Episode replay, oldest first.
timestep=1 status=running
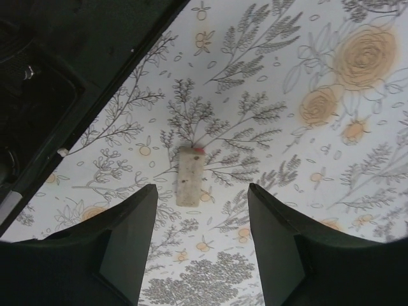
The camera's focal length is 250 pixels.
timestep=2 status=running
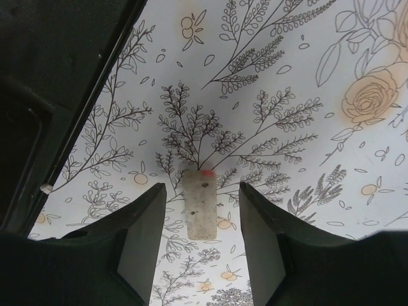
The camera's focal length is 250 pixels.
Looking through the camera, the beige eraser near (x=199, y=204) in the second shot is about 6 inches away.
